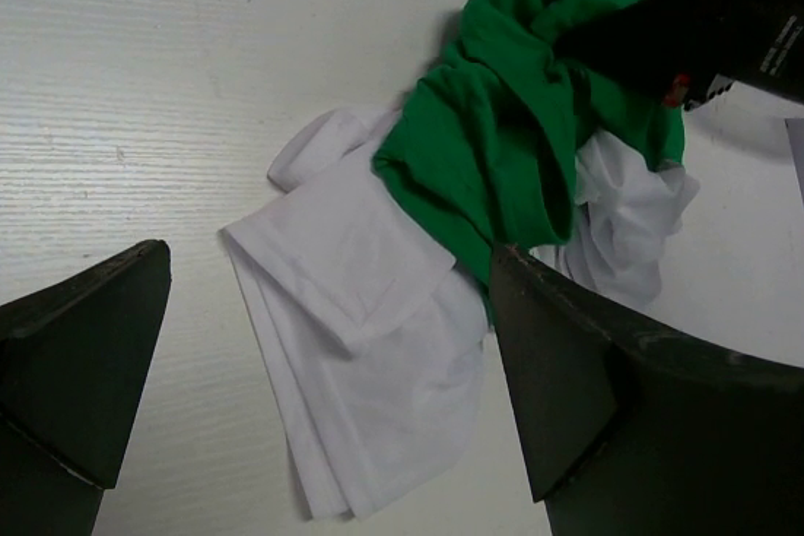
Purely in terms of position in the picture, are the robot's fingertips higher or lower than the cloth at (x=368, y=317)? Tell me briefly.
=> In the picture, the robot's fingertips appear higher than the cloth at (x=368, y=317).
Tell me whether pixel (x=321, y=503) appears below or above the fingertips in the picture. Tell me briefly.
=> Pixel (x=321, y=503) appears below the fingertips in the picture.
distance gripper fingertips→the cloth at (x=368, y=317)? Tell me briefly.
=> The cloth at (x=368, y=317) sits 163 millimeters from the gripper's fingertips.
